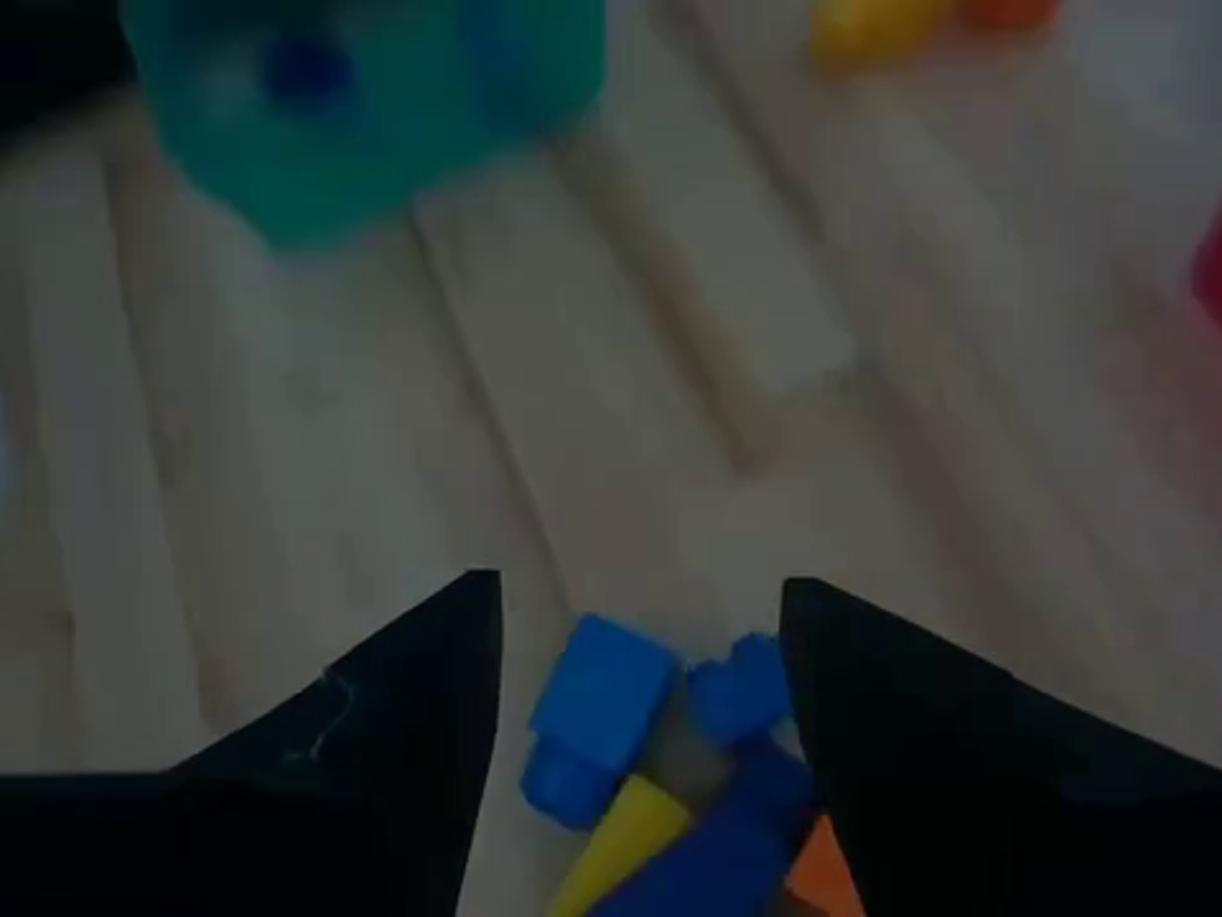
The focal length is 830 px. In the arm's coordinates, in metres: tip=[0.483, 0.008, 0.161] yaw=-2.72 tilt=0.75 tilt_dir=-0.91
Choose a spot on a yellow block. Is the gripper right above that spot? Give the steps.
Yellow block: pixel (647, 818)
Where the gripper would land: (713, 698)
Gap right in the picture: about -0.021 m
Gap up in the picture: about -0.032 m
Picture right, in the arm's axes = (cos(yaw), sin(yaw)) = (cos(-2.72), sin(-2.72)) = (-0.912, -0.409)
Picture up, in the arm's axes = (-sin(yaw), cos(yaw)) = (0.409, -0.912)
Move = gap right * picture right + gap up * picture up = -0.021 * (-0.912, -0.409) + (-0.032) * (0.409, -0.912) = (0.006, 0.038) m
New position = tip + move = (0.483, 0.008) + (0.006, 0.038) = (0.489, 0.046) m
Length of the move = sqrt(0.006^2 + 0.038^2) = 0.038 m
Lined up (within 0.02 m)? 0.038 >= 0.02, so no
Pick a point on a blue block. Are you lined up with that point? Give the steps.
Blue block: pixel (737, 686)
Where the gripper would land: (713, 698)
Gap right in the picture: about 0.007 m
Gap up in the picture: about 0.003 m
Picture right, in the arm's axes = (cos(yaw), sin(yaw)) = (cos(-2.72), sin(-2.72)) = (-0.912, -0.409)
Picture up, in the arm's axes = (-sin(yaw), cos(yaw)) = (0.409, -0.912)
Move = gap right * picture right + gap up * picture up = 0.007 * (-0.912, -0.409) + 0.003 * (0.409, -0.912) = (-0.005, -0.006) m
New position = tip + move = (0.483, 0.008) + (-0.005, -0.006) = (0.478, 0.002) m
Length of the move = sqrt((-0.005)^2 + (-0.006)^2) = 0.008 m
Lined up (within 0.02 m)? 0.008 < 0.02, so yes
